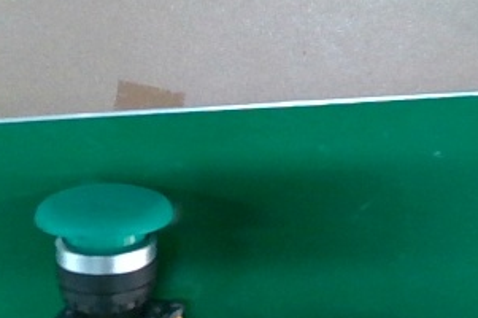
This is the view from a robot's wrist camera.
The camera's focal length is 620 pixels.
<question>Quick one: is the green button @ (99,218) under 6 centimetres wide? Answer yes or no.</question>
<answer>Yes.</answer>
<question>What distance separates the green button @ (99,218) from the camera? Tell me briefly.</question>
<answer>Estimated at 17.6 centimetres.</answer>
